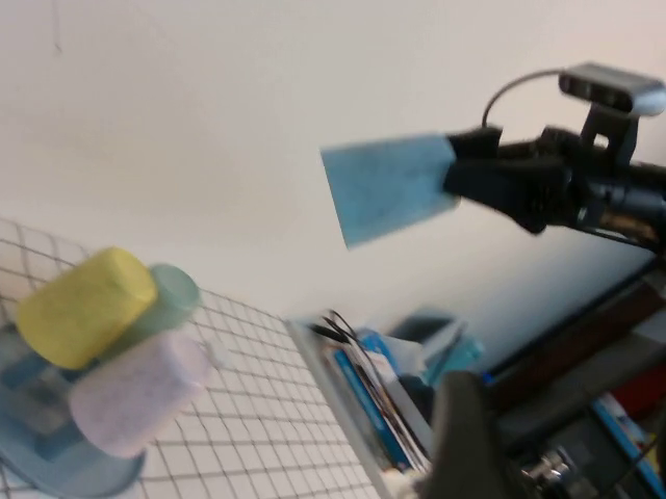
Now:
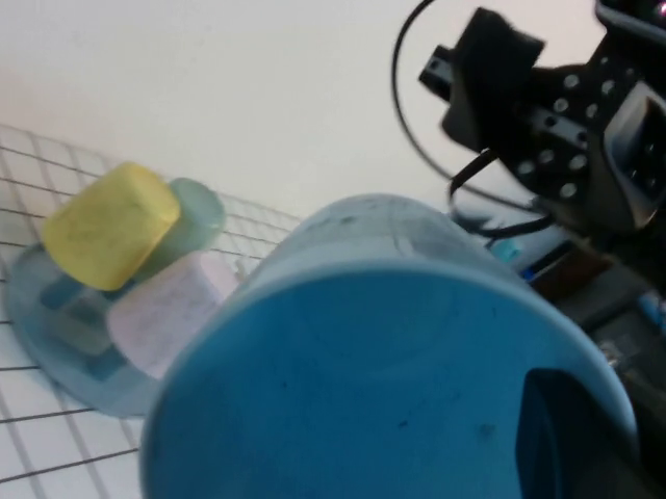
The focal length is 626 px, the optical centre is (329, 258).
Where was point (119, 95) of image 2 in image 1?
[107, 192]
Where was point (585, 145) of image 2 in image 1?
moved
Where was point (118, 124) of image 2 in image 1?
[102, 220]
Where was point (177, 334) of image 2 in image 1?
[137, 413]
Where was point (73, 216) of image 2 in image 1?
[50, 291]
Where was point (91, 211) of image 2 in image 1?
[68, 287]
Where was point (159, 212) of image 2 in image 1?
[136, 292]
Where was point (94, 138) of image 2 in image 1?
[77, 231]
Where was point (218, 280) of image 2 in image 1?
[184, 362]
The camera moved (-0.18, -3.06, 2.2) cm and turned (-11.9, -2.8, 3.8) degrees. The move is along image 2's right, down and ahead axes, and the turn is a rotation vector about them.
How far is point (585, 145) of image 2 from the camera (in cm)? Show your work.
Match in image 1: it moved, so can't triangulate
Depth by eye ≈ 27.1 cm
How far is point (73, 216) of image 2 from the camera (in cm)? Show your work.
Match in image 1: (50, 291)
Lens distortion: small
Without the rotation = (50, 291) rotated by (11.9, 2.8, -3.8) degrees = (82, 178)
Parallax in y = 178 - 216 = -38 px
Pixels from centre = 178 - 258 = -80 px
Depth = (focal length × move down - pixels from centre × move ahead) / parallax = (626 × (-3.06) - (-80) × 2.2) / (-38) = (-1915.56 - (-176)) / (-38) = -1739.56 / (-38) = 45.8 cm
